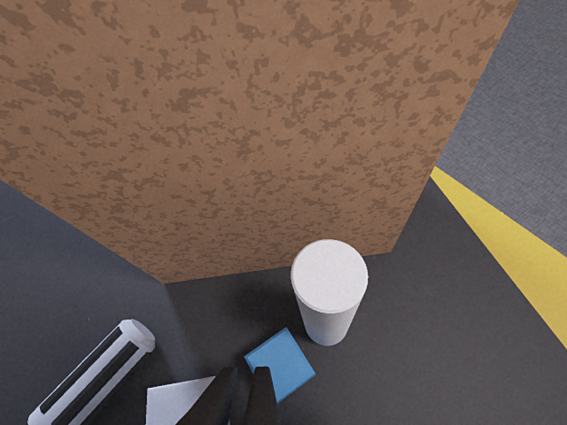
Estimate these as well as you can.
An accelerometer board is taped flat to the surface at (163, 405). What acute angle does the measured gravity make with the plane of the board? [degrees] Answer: 90
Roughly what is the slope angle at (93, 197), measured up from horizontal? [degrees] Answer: 90
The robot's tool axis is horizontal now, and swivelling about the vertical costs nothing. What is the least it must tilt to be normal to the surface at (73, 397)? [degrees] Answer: 84
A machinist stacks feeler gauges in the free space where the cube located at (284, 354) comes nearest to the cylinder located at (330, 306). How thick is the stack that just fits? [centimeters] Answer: 0.7
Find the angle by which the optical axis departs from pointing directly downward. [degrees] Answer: 29
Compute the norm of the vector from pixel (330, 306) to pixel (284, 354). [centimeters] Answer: 6.4
